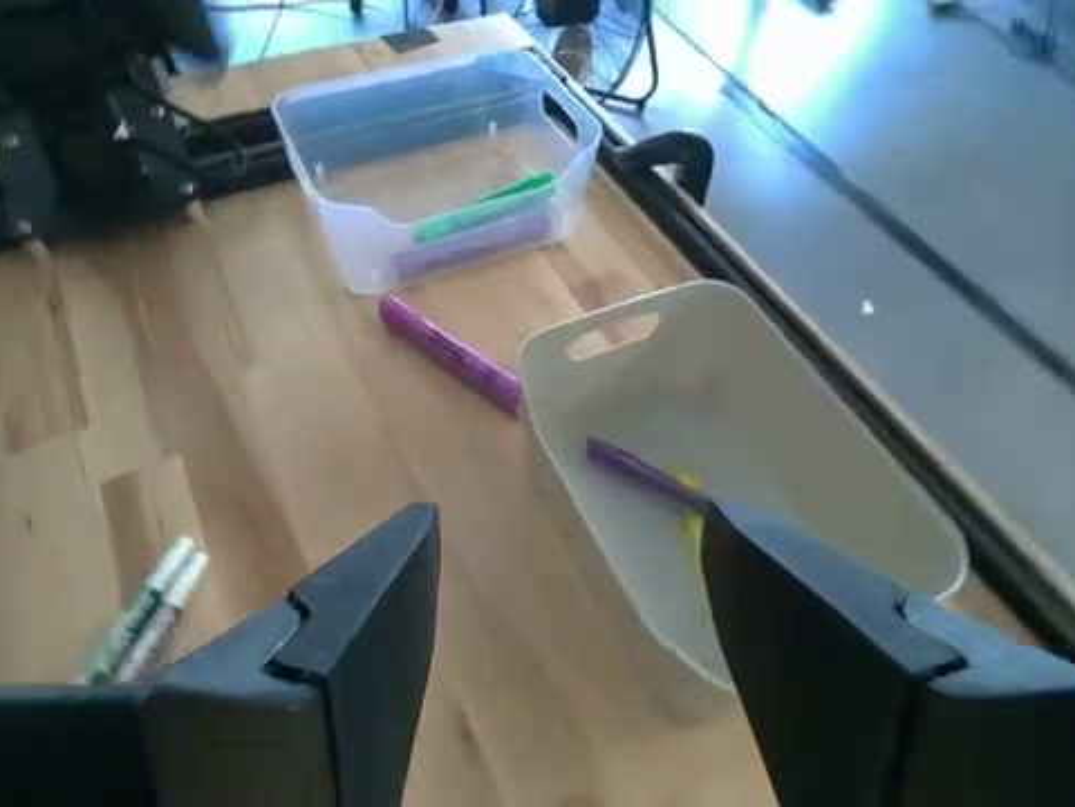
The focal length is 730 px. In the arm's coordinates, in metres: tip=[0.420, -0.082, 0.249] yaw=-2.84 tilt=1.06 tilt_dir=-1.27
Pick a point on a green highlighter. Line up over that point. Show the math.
Green highlighter: at (525, 193)
Going straight down, the gripper lands: below the picture
Error right in the picture ≈ -0.003 m
Error up in the picture ≈ 0.362 m
Picture right, in the arm's axes = (cos(yaw), sin(yaw)) = (cos(-2.84), sin(-2.84)) = (-0.955, -0.297)
Picture up, in the arm's axes = (-sin(yaw), cos(yaw)) = (0.297, -0.955)
Move = error right × picture right + error up × picture up = -0.003 × (-0.955, -0.297) + 0.362 × (0.297, -0.955) = (0.110, -0.345) m
New position = tip + move = (0.420, -0.082) + (0.110, -0.345) = (0.530, -0.427) m
Distance to move = √(0.110² + (-0.345)²) = 0.362 m
Lined up before the move (within 0.02 m)? 0.362 ≥ 0.02, so no
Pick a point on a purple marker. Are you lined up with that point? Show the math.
Purple marker: at (484, 377)
Going straight down, the gripper lands: below the picture
Error right in the picture ≈ -0.027 m
Error up in the picture ≈ 0.239 m
Picture right, in the arm's axes = (cos(yaw), sin(yaw)) = (cos(-2.84), sin(-2.84)) = (-0.955, -0.297)
Picture up, in the arm's axes = (-sin(yaw), cos(yaw)) = (0.297, -0.955)
Move = error right × picture right + error up × picture up = -0.027 × (-0.955, -0.297) + 0.239 × (0.297, -0.955) = (0.097, -0.220) m
New position = tip + move = (0.420, -0.082) + (0.097, -0.220) = (0.517, -0.302) m
Distance to move = √(0.097² + (-0.220)²) = 0.240 m
Lined up (within 0.02 m)? 0.240 ≥ 0.02, so no
